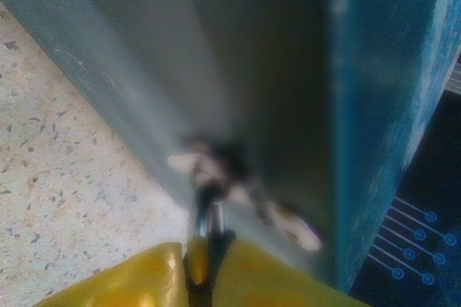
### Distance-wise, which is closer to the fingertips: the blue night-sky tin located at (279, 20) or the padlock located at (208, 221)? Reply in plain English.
The padlock is nearer.

